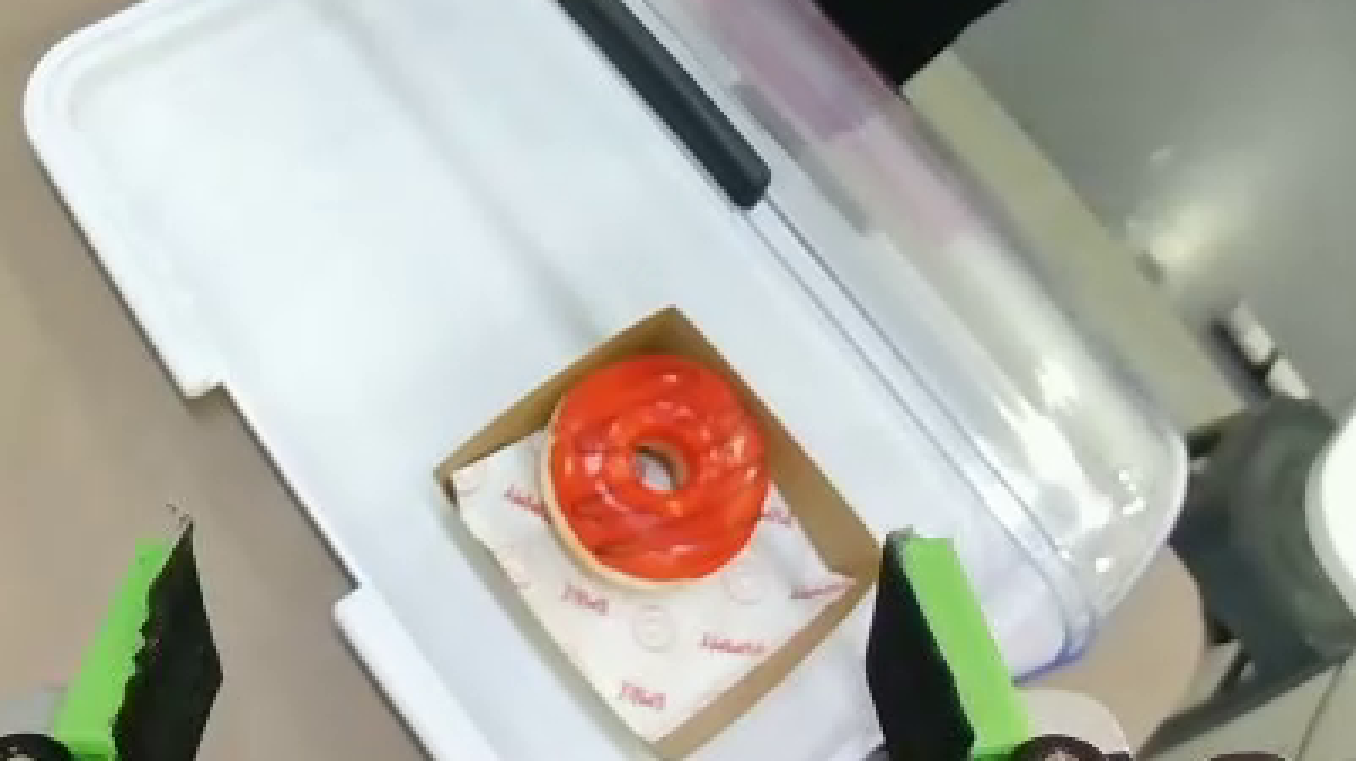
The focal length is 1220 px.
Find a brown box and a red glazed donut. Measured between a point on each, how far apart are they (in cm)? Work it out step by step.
Brown box: pixel (826, 519), depth ≈ 48.4 cm
Red glazed donut: pixel (644, 536), depth ≈ 45.9 cm
Offset in the image plane ≈ 7.9 cm
Depth offset = 48.4 − 45.9 = 2.5 cm
Total distance = √(offset in the image plane² + depth offset²) = √(7.9² + 2.5²) = 8.3 cm
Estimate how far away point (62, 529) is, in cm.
45.0
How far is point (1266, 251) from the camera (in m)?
1.924
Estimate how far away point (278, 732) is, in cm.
42.9
